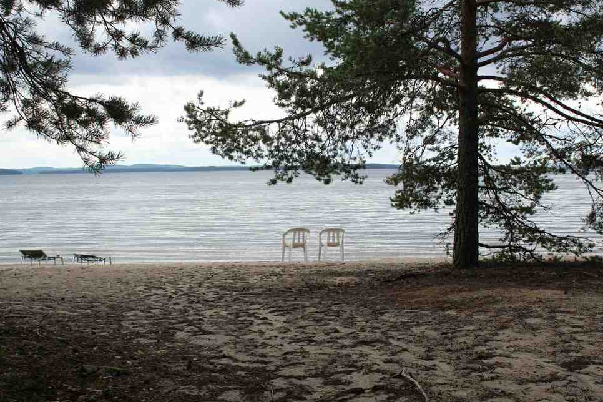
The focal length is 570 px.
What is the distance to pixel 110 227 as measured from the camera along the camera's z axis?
3094 centimetres

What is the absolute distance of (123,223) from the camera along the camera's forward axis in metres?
33.0

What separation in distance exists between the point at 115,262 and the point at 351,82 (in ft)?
43.6

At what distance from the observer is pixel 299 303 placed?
6.96 m

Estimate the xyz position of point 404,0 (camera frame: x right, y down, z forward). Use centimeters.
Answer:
(135, -263, 755)

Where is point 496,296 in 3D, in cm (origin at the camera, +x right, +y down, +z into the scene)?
(220, 108, 648)

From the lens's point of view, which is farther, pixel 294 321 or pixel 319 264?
pixel 319 264

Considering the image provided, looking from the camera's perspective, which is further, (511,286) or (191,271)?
(191,271)

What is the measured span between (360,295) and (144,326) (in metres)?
2.99

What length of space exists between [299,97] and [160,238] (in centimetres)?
1794

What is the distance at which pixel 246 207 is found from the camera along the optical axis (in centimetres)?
4466

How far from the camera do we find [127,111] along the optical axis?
507 cm

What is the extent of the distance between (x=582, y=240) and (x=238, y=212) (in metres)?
23.2

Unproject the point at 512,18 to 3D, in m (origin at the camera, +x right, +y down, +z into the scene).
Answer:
(3.08, -2.67, 8.40)

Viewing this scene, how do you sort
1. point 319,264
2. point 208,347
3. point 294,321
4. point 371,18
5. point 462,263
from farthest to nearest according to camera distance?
point 319,264 → point 462,263 → point 371,18 → point 294,321 → point 208,347

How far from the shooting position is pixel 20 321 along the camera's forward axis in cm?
534

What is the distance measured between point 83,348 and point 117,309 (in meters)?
2.03

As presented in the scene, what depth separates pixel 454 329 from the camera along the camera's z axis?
16.9ft

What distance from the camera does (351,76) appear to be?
7236mm

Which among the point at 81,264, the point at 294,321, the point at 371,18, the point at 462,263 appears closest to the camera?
the point at 294,321

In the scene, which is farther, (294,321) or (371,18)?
(371,18)

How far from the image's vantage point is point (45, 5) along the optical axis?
17.0 ft

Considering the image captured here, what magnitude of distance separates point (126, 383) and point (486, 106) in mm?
7282
